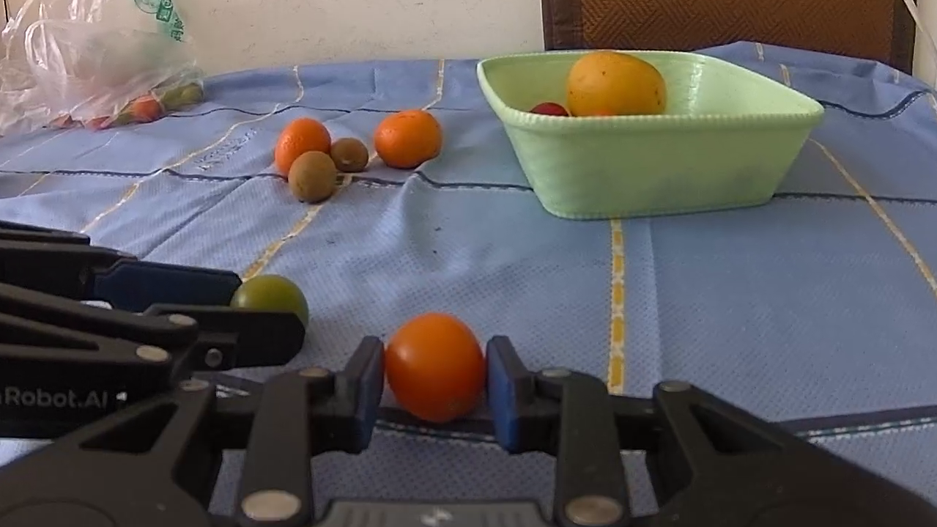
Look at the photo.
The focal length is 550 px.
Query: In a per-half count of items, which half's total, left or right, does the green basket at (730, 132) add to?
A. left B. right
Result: B.
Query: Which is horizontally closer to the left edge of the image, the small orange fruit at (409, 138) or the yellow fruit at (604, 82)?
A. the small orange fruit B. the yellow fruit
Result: A.
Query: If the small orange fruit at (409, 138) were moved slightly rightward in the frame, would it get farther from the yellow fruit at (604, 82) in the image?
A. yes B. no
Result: B.
